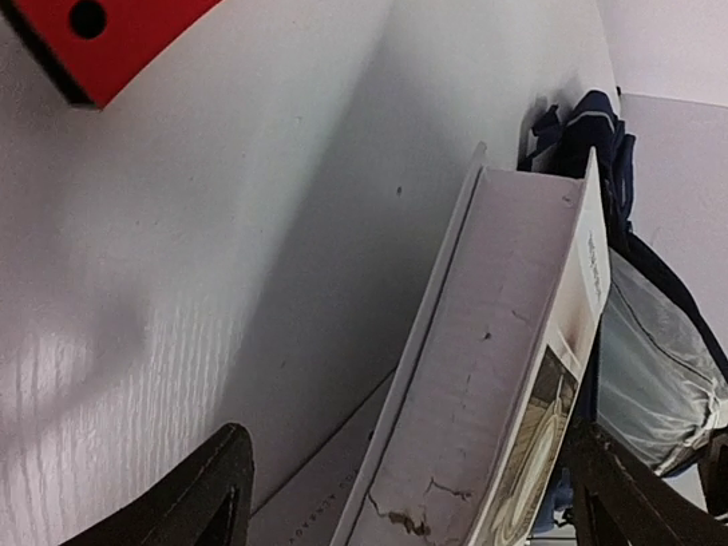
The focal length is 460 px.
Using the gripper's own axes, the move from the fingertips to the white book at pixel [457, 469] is twelve millimetres to the right, thirty-seven millimetres down and seventeen millimetres forward.
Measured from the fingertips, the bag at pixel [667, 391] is three hundred thirty-eight millimetres away.
